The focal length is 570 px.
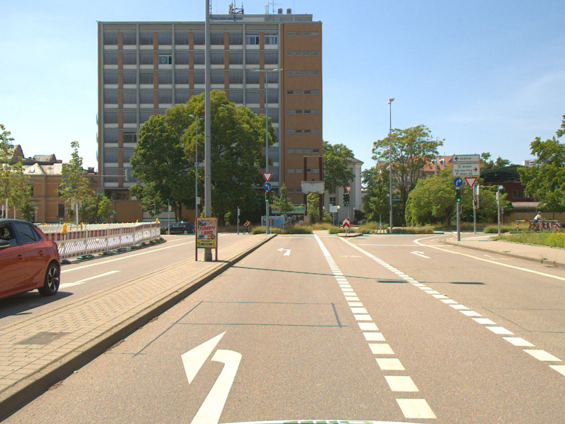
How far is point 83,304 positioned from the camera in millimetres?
9082

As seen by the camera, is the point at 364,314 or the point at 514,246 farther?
the point at 514,246

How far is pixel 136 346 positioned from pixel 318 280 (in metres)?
7.64

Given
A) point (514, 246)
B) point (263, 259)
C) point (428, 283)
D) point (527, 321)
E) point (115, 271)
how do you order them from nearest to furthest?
point (527, 321) → point (428, 283) → point (115, 271) → point (263, 259) → point (514, 246)

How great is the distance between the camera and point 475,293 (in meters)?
11.9

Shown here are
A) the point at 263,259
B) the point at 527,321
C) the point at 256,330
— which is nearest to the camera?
the point at 256,330

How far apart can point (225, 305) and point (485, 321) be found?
4292 mm

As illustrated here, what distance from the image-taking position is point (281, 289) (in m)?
12.1

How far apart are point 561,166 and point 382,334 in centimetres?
7367

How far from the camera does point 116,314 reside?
26.5 feet

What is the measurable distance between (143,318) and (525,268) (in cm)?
1402

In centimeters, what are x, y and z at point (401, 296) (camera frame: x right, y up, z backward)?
(238, -161, -1137)

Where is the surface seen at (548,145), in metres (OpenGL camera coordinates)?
(35.16, 8.42, -74.31)

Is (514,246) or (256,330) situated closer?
(256,330)

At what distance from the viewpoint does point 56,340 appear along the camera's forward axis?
6483 millimetres

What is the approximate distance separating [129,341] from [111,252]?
19070 millimetres

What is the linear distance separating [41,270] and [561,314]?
29.9ft

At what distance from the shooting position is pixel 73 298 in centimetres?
1066

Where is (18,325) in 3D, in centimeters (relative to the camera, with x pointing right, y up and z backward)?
(-332, -136, -728)

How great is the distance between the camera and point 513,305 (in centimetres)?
1035

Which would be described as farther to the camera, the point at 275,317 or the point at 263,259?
the point at 263,259

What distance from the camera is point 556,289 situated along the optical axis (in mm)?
12788

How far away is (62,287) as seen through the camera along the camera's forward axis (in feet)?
37.2
